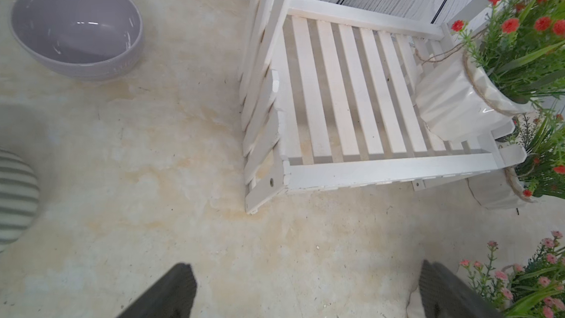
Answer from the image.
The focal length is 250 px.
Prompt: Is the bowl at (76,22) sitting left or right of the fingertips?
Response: left

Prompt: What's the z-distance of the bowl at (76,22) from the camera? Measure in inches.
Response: 12.0

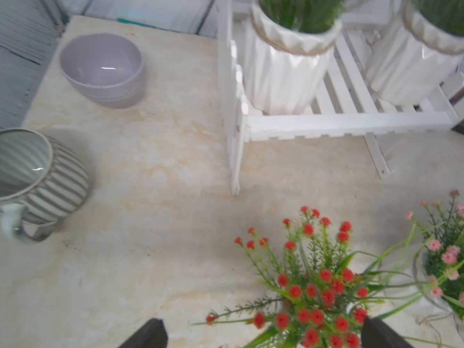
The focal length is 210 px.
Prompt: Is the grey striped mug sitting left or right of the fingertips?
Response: left

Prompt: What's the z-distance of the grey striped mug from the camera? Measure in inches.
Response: 10.8

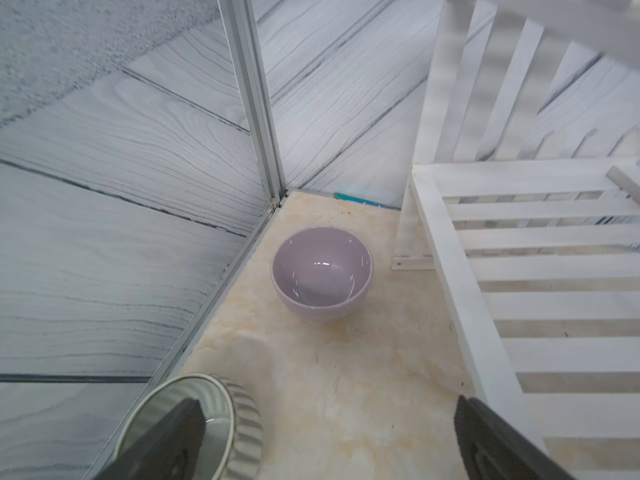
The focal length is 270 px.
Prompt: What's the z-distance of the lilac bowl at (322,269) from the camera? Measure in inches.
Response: 13.7

